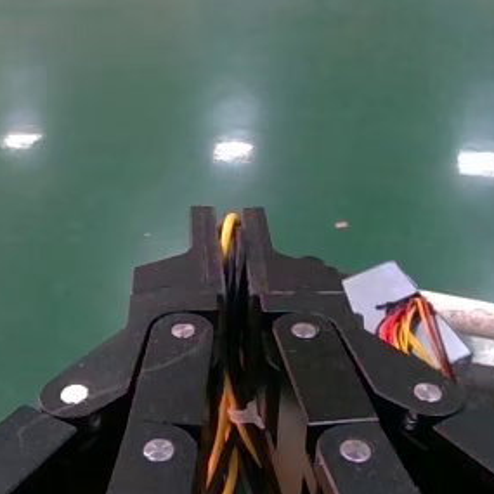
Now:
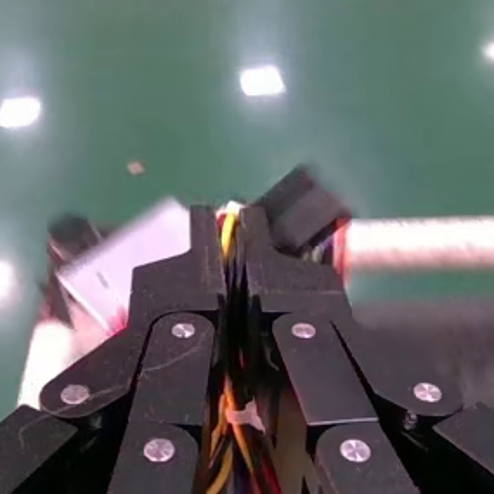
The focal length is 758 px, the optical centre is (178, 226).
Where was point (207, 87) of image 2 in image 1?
[422, 161]
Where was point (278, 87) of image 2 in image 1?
out of view
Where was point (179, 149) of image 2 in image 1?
[381, 213]
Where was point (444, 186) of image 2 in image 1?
out of view
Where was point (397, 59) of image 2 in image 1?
out of view
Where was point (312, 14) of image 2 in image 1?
out of view
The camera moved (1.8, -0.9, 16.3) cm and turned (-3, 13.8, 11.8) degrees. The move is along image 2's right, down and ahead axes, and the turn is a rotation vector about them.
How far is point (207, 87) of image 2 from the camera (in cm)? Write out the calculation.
Match in image 1: (422, 161)
Lens distortion: small
Without the rotation = (422, 161) rotated by (3, -13.8, -11.8) degrees = (212, 96)
Parallax in y = 96 - 87 = 9 px, too small to triangulate
Depth ~ 217.2 cm
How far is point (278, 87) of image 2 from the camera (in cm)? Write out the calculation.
Match in image 1: out of view, so can't triangulate
Depth ~ 215.3 cm
